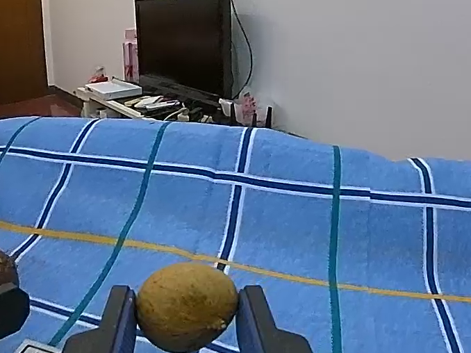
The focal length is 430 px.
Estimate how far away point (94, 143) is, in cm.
38.6
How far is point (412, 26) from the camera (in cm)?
109.5
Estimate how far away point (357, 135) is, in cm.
138.7
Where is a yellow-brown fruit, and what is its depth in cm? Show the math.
Location: (187, 315)
Opposite edges: (136, 308), (237, 308)
Apparent size = 237 − 136 = 101 px
Actual size ≈ 2.8 cm
Depth = focal length × actual size / apparent size = 430 × 2.8 / 101 = 11.9 cm
